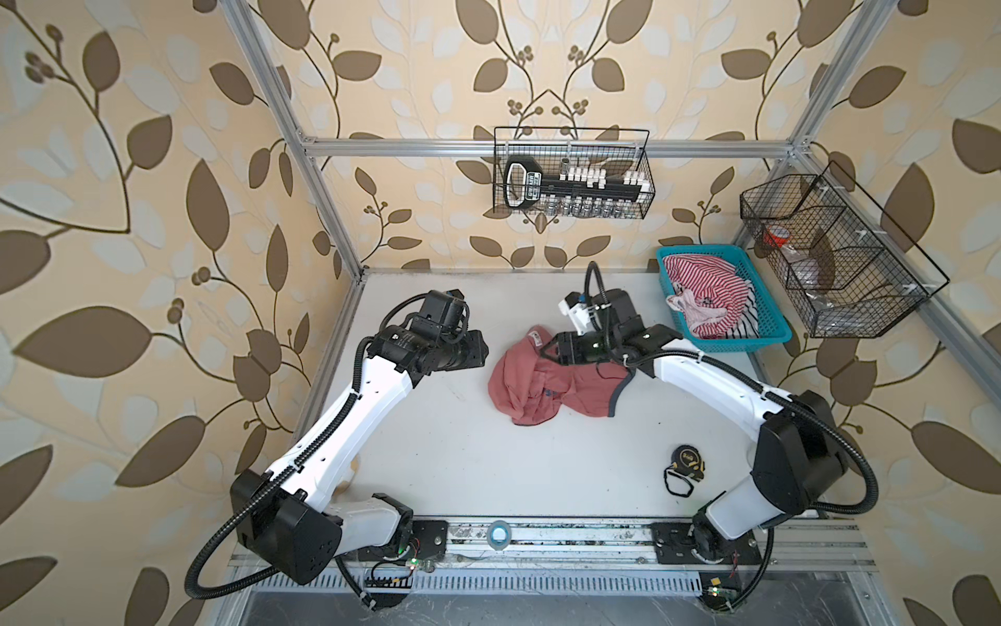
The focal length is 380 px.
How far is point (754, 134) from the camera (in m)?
0.925
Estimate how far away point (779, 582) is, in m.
0.713
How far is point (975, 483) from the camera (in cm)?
58.9
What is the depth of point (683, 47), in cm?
78.8
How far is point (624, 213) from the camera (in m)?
0.904
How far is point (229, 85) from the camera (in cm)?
71.5
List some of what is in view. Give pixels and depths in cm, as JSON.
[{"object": "black tape measure", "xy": [675, 471], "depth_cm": 83.5}, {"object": "red capped plastic bottle", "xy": [814, 275], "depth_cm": 80.3}, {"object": "black socket set tool", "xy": [573, 191], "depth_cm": 85.5}, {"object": "round blue button", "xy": [499, 534], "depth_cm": 77.1}]
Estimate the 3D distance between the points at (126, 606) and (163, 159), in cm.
66.1
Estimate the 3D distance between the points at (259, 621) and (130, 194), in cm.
73.8
